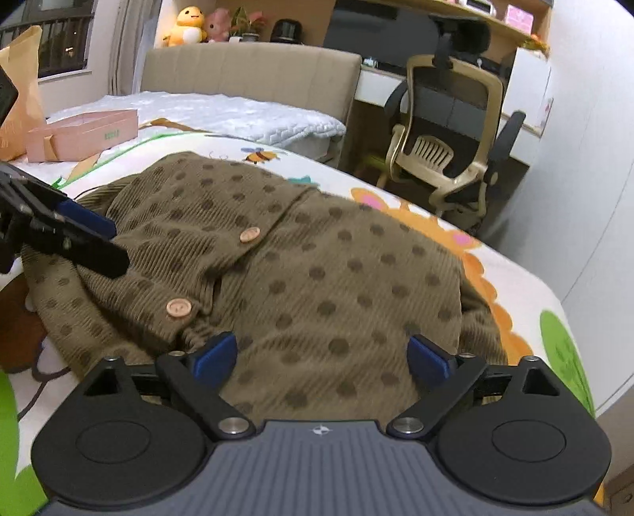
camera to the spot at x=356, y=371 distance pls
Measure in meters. 0.134 meters
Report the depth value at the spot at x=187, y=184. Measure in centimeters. 21.3 centimeters
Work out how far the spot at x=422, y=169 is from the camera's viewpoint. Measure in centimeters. 106.6 centimeters
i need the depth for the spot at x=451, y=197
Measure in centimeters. 102.3 centimeters
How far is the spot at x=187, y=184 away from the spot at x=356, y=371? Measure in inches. 7.3 inches
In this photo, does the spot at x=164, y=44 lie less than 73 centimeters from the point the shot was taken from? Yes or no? no
